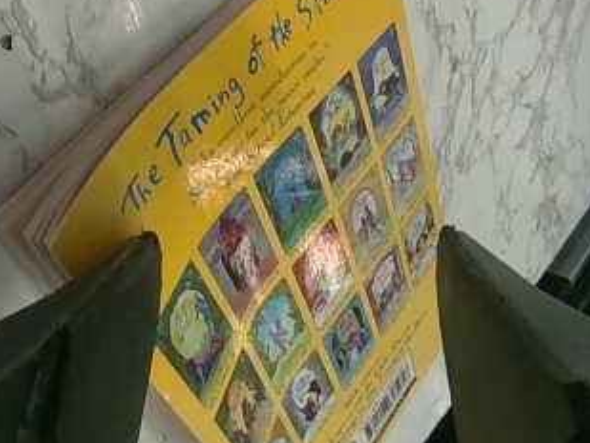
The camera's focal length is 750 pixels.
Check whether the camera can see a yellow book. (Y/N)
Y
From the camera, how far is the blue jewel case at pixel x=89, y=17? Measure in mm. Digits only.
not in view
